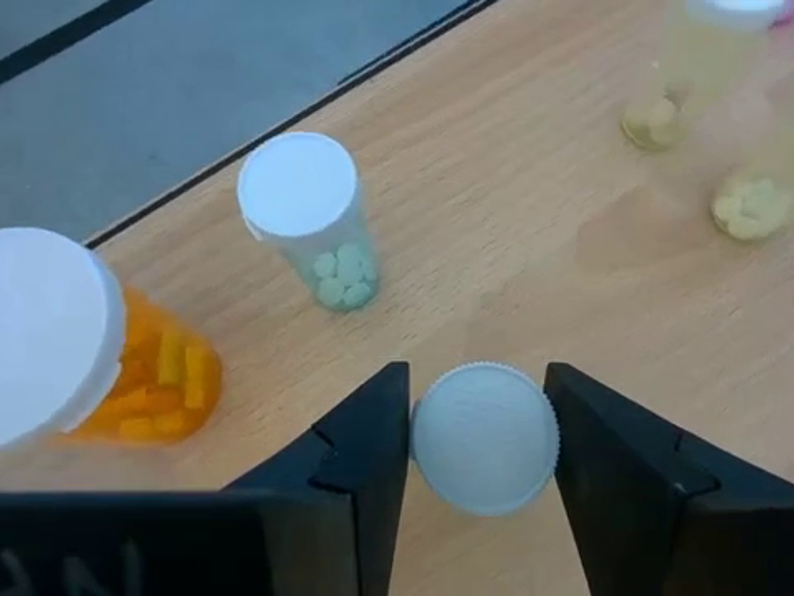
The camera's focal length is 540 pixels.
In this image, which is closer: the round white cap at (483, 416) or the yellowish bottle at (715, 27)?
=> the round white cap
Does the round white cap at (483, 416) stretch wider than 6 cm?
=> no
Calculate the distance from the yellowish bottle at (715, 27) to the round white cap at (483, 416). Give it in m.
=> 0.116 m
